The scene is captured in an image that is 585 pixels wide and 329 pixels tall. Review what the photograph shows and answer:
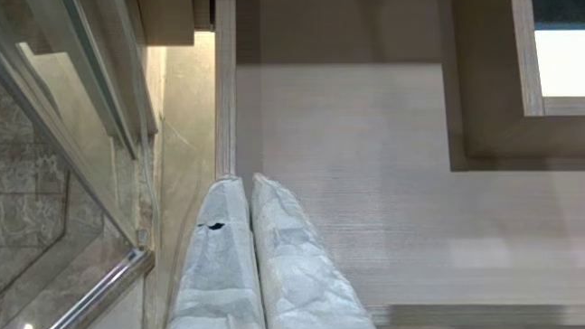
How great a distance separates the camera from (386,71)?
595 mm

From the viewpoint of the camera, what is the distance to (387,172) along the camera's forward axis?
566 millimetres

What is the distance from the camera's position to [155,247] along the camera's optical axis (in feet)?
2.42

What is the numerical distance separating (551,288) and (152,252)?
43.9 cm

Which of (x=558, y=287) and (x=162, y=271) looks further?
(x=162, y=271)

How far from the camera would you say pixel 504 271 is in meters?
0.55

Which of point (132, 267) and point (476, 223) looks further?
point (132, 267)

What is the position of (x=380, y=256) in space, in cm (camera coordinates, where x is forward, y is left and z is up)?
(54.1, -7.6, -8.3)

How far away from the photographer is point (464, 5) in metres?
0.59

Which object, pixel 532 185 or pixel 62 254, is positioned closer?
pixel 532 185

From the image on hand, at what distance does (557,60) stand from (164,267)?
19.47 inches

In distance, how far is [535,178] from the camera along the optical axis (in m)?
0.58

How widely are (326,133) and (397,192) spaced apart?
0.08 meters

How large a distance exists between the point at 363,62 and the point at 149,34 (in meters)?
0.22

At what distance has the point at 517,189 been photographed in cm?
57.7

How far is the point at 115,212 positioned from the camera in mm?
558

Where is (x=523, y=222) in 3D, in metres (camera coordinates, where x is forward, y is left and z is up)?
(0.568, -0.204, -0.054)

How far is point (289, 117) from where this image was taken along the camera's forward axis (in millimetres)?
571

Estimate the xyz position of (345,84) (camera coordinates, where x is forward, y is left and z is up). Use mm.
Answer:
(587, -47, 75)

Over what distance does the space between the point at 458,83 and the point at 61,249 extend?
0.50 m

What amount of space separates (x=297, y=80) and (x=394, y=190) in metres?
0.14
